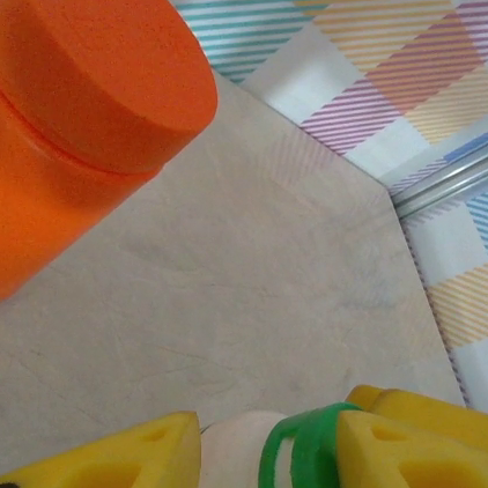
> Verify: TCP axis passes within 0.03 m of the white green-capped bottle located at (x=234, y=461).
Yes.
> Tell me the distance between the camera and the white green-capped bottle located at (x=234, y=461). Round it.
About 0.10 m.
